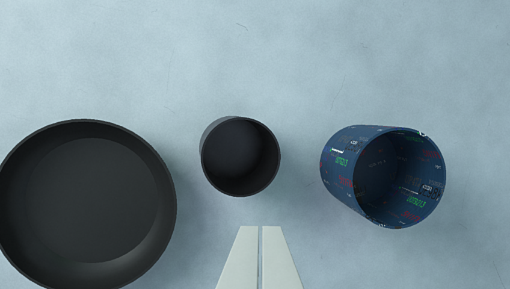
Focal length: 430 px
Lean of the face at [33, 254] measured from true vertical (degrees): 39
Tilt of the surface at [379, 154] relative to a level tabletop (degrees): 0
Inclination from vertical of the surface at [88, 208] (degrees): 90
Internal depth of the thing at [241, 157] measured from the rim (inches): 1.7
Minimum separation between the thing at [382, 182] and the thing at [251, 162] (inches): 1.3
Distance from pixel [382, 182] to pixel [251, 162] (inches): 3.2
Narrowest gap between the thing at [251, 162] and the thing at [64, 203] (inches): 0.7
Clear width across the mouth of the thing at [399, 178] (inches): 1.9
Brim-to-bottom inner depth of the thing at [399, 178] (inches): 1.9
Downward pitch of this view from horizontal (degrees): 80
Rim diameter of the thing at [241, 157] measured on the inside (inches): 1.5
